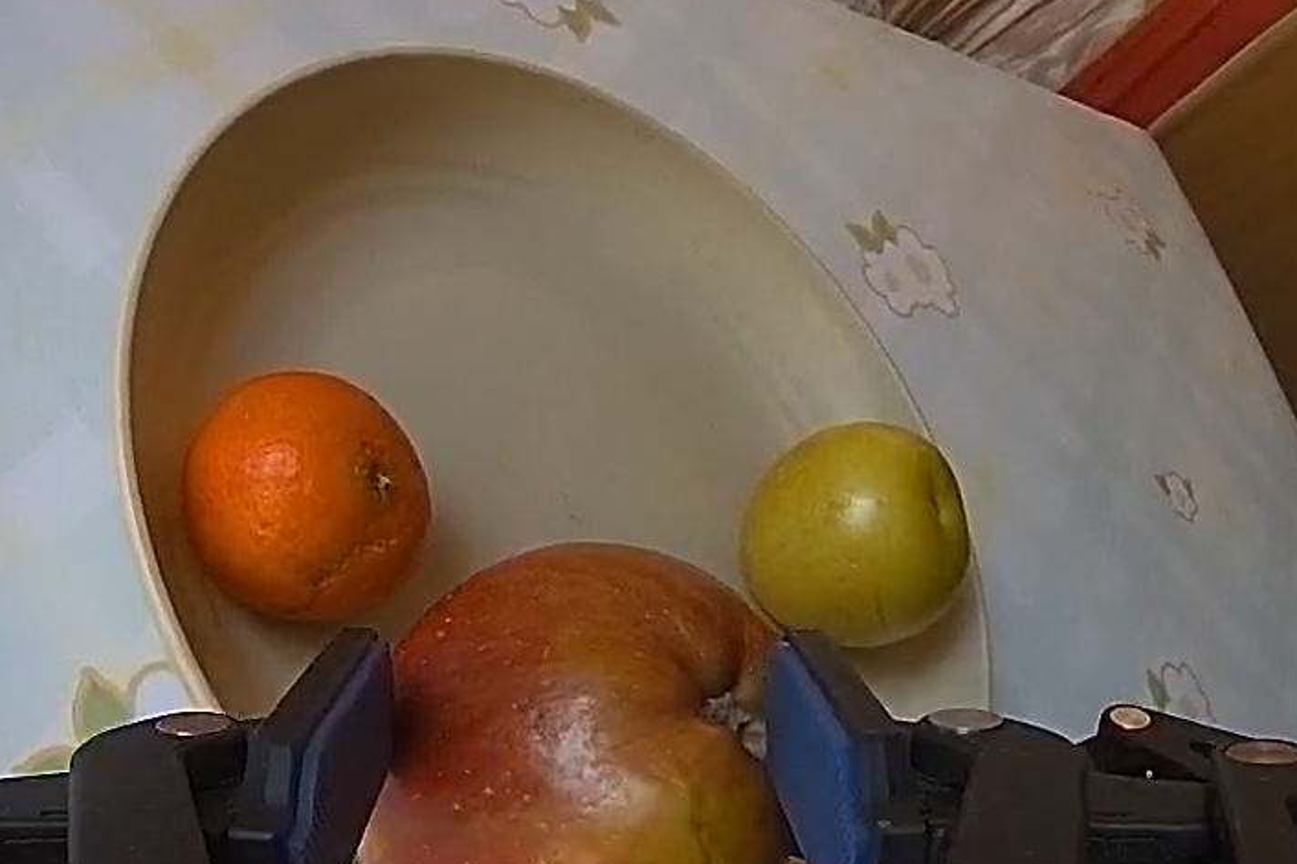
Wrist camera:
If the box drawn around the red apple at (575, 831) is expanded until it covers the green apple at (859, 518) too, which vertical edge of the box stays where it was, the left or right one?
left
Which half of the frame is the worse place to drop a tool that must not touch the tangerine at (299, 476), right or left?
left
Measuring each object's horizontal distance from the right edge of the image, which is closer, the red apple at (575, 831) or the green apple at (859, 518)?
the green apple
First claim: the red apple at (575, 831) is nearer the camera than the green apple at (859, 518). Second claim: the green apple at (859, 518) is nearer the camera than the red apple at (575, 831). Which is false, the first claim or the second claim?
the second claim
